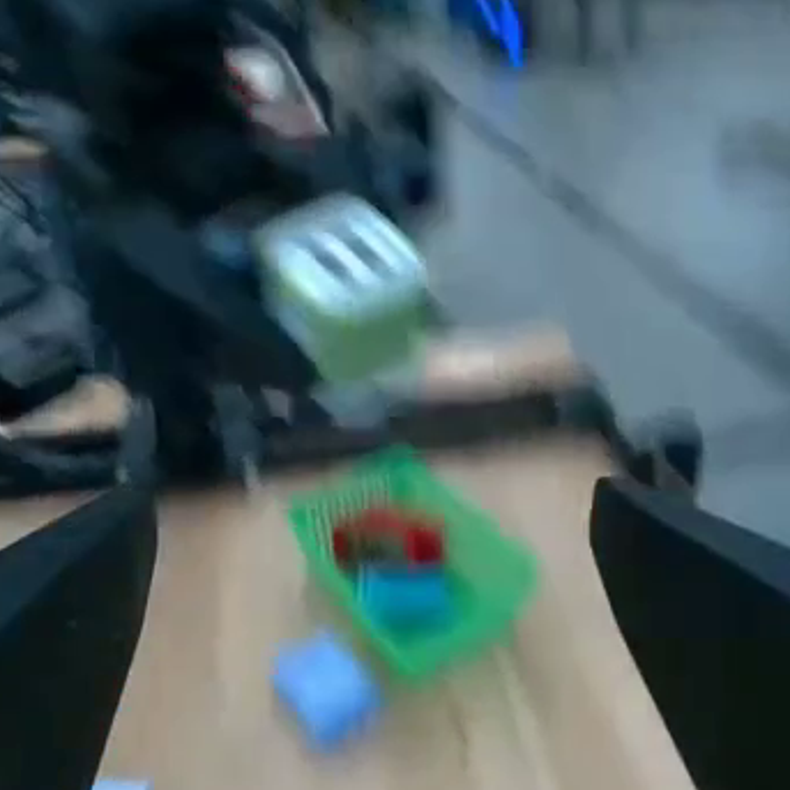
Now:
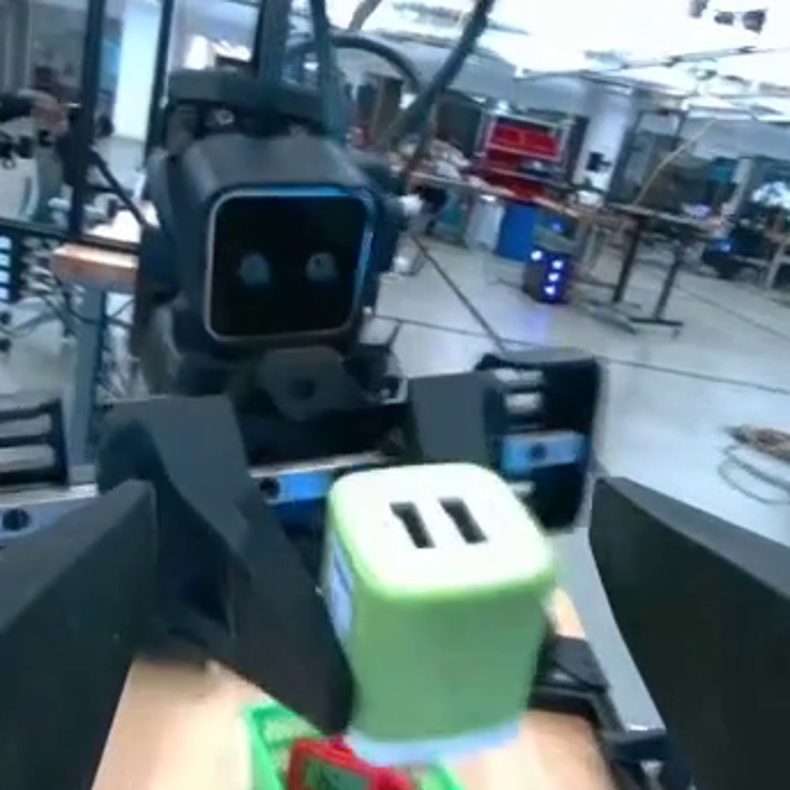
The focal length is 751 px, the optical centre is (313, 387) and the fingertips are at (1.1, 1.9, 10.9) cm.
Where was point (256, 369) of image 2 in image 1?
[165, 162]
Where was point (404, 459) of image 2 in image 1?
[297, 197]
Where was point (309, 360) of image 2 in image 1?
[203, 142]
